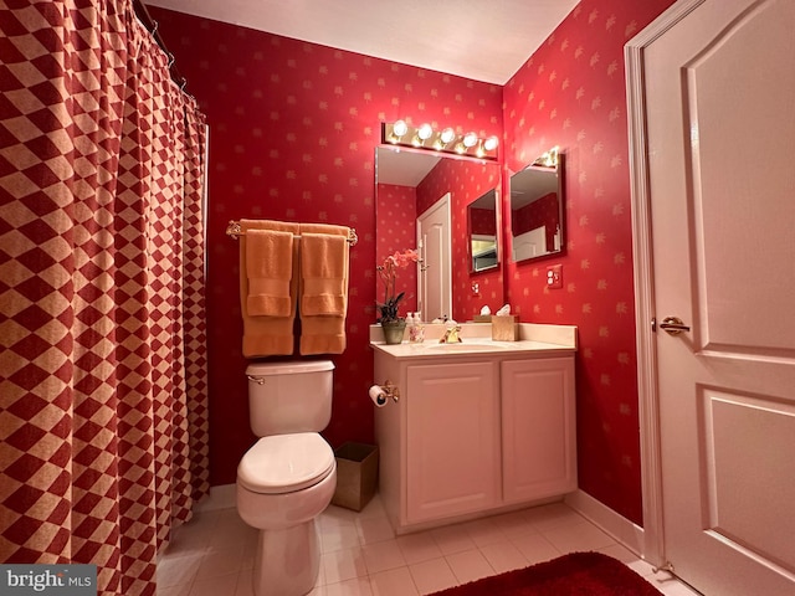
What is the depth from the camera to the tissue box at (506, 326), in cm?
182.6
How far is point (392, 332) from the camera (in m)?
1.683
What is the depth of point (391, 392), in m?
1.345
